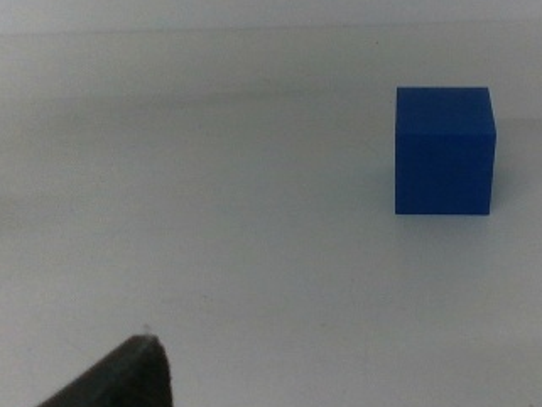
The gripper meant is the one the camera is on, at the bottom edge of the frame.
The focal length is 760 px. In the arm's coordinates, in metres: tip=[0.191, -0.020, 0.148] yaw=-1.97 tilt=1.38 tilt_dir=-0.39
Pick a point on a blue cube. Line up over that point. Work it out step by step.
Blue cube: at (444, 124)
Spot straight below the gripper: below the picture
Error right in the picture: about 0.031 m
Error up in the picture: about 0.252 m
Picture right, in the arm's axes = (cos(yaw), sin(yaw)) = (cos(-1.97), sin(-1.97)) = (-0.389, -0.921)
Picture up, in the arm's axes = (-sin(yaw), cos(yaw)) = (0.921, -0.389)
Move = error right * picture right + error up * picture up = 0.031 * (-0.389, -0.921) + 0.252 * (0.921, -0.389) = (0.220, -0.127) m
Goal = tip + move = (0.191, -0.020) + (0.220, -0.127) = (0.411, -0.147) m
Distance to move = sqrt(0.220^2 + (-0.127)^2) = 0.254 m
Lined up already (within 0.02 m)? 0.254 >= 0.02, so no
